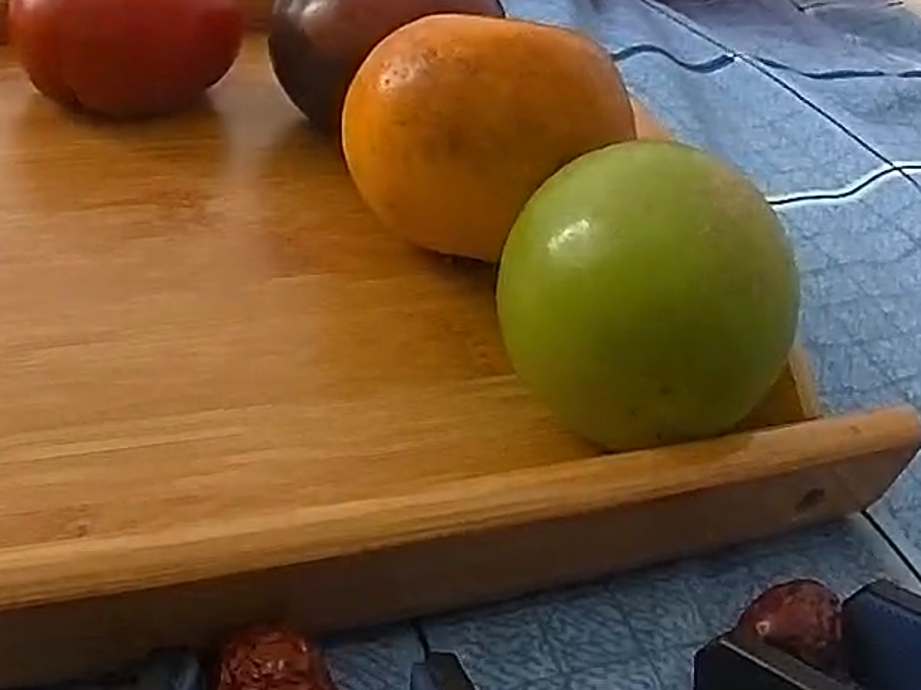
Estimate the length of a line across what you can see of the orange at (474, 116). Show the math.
Physical size ≈ 6.0 cm
Opposite edges: (372, 210), (571, 30)
Apparent size = sqrt((571 - 372)^2 + (210 - 30)^2) = 268 px
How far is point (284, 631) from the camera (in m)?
0.162
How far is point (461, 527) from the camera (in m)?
0.169
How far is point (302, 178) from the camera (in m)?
0.281
